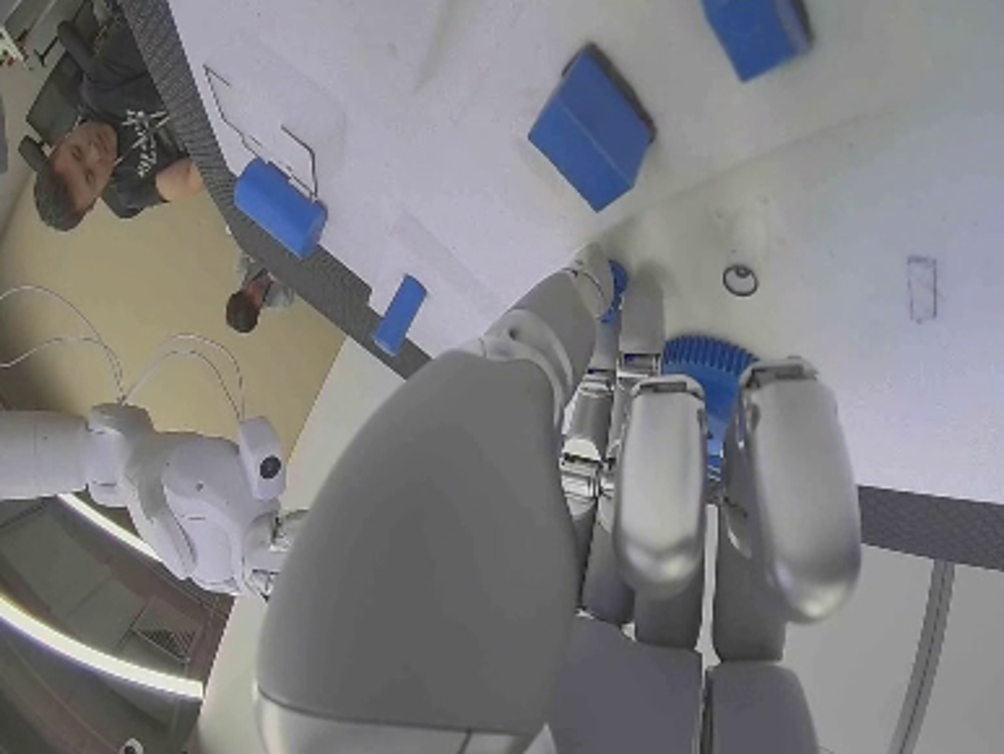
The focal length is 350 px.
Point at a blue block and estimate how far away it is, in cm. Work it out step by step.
Location: (594, 131)
Edge pixels: (557, 88), (636, 174)
Apparent span = sqrt((636 - 557)^2 + (174 - 88)^2) = 117 px
Actual span: about 2.1 cm
Depth = focal length * actual span / apparent span = 350 * 2.1 / 117 = 6.3 cm
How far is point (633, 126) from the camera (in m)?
0.063
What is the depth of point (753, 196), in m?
0.069
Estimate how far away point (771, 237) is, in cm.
7.5
